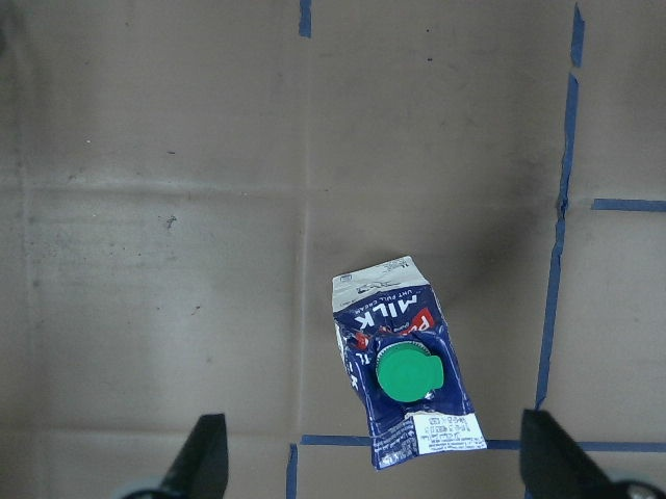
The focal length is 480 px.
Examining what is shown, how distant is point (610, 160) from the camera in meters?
0.434

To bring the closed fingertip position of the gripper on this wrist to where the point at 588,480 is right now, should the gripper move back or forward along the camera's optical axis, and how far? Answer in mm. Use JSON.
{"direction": "back", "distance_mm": 50}

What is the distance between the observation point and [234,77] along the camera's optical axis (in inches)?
16.46

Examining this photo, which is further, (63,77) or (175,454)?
(175,454)

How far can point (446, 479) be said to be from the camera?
1.569 feet

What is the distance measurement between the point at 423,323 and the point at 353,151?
198mm

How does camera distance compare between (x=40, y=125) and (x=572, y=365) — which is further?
(x=572, y=365)

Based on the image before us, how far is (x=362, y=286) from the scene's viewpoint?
0.383 meters

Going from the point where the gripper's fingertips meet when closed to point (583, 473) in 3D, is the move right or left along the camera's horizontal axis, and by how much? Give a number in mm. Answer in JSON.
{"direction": "right", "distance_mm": 45}

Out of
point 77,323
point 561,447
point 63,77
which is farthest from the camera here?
point 77,323

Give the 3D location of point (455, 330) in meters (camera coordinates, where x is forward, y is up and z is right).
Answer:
(0.456, -0.079, 0.110)

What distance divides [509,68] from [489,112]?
4.1 centimetres

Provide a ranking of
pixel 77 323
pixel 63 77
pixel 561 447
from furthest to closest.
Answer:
pixel 77 323 → pixel 63 77 → pixel 561 447

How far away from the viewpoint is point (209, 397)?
1.514 feet

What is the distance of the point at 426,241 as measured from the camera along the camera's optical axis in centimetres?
44.3

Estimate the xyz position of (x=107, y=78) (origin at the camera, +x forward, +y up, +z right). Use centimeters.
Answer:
(41.6, 14.6, -20.1)

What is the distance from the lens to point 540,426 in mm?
133

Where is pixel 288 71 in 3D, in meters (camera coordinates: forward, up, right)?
(0.418, 0.152, -0.044)

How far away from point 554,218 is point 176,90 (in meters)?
0.357

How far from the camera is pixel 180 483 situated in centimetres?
11.0

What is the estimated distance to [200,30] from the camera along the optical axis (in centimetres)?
41.2

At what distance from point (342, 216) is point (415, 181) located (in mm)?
73

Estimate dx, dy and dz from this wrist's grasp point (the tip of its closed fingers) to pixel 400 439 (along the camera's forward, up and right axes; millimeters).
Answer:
(111, -49, 23)

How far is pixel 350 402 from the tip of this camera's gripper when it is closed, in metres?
0.318

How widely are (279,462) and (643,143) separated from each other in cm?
45.4

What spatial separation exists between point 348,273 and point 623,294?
0.262m

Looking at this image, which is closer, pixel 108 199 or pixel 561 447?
pixel 561 447
